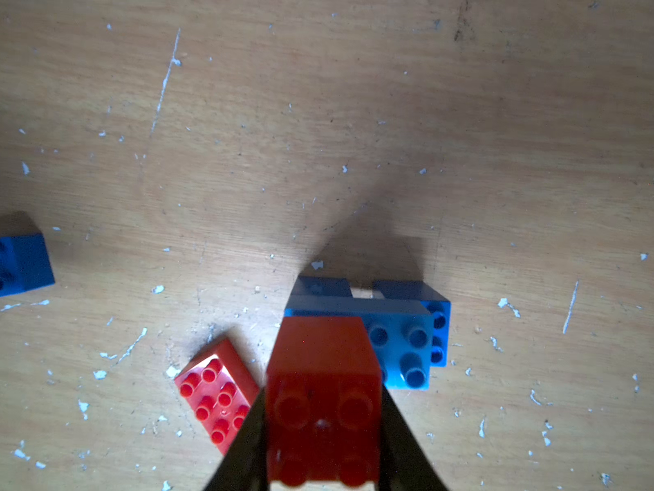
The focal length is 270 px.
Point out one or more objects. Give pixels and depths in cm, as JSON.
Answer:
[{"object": "small red brick", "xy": [322, 373], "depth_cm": 7.1}, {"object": "partly joined giraffe", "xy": [400, 341], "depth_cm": 11.6}]

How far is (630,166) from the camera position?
168mm

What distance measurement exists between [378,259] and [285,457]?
0.12 m

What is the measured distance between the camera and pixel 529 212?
17.0 cm

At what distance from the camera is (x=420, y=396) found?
0.18 meters

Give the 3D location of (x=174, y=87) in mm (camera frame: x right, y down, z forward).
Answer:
(-91, -87, 158)

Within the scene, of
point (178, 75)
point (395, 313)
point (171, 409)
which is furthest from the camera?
point (171, 409)

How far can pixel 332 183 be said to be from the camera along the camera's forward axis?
0.17 m

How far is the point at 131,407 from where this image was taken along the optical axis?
17.8 centimetres

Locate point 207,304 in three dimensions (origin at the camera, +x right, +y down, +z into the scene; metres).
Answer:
(-0.076, 0.035, 0.172)

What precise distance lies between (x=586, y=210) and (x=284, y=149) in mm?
182

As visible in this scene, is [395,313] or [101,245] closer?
[395,313]

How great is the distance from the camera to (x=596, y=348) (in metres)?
0.18

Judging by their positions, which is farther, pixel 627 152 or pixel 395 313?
pixel 627 152

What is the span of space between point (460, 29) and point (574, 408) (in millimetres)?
227

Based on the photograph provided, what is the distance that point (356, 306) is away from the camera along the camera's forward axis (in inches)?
4.67

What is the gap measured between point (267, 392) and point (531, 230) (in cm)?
17.6

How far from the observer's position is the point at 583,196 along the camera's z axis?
17.0cm
